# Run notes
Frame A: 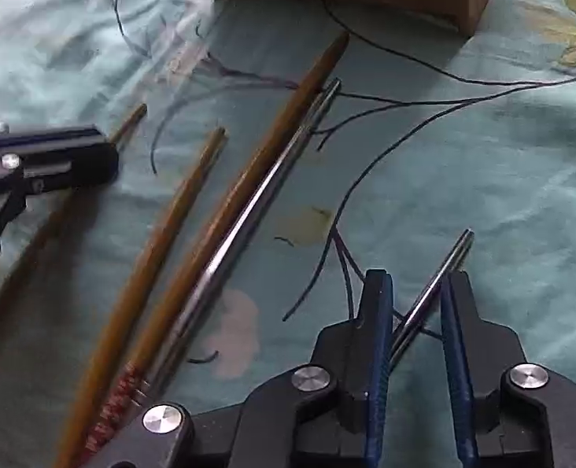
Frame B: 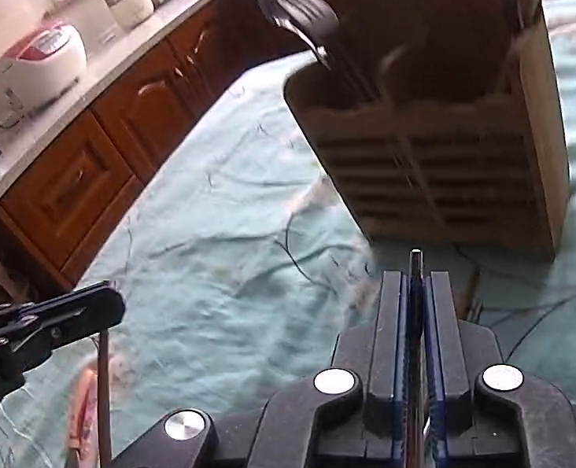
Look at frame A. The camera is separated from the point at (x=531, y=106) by 0.14 m.
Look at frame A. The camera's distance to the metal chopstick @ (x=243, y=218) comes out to 0.16 m.
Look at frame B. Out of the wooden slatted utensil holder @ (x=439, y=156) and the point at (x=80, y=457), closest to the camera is the wooden slatted utensil holder @ (x=439, y=156).
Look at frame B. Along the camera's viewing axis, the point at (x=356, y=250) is 0.35 m out.
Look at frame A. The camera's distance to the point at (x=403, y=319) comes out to 0.13 m.
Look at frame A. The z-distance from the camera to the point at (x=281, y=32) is 0.19 m.
